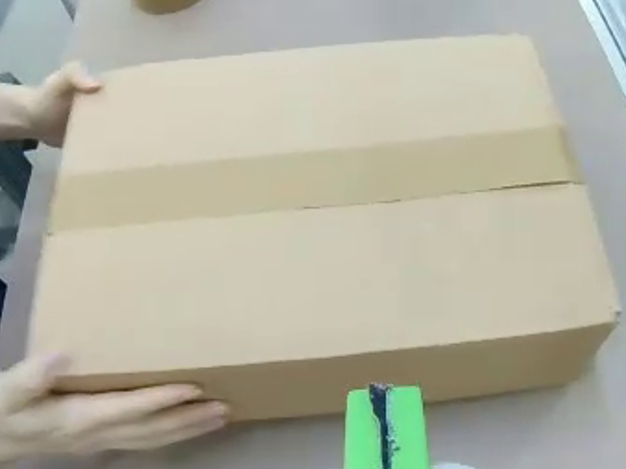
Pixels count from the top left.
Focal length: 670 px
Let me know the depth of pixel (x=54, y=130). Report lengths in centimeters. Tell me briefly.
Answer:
By my estimate, pixel (x=54, y=130) is 53.3 centimetres from the camera.
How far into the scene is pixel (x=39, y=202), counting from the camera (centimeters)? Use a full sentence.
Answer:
Relative to the camera, pixel (x=39, y=202) sits at a depth of 63.7 centimetres.
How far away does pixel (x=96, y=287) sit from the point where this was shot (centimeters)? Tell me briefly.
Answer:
Pixel (x=96, y=287) is at a depth of 41.5 centimetres.
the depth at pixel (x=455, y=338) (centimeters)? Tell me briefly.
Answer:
The camera sees pixel (x=455, y=338) at a depth of 37.3 centimetres.
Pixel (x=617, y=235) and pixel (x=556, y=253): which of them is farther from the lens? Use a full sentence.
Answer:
Ranking pixel (x=617, y=235) and pixel (x=556, y=253) by depth, the farther comes out as pixel (x=617, y=235).
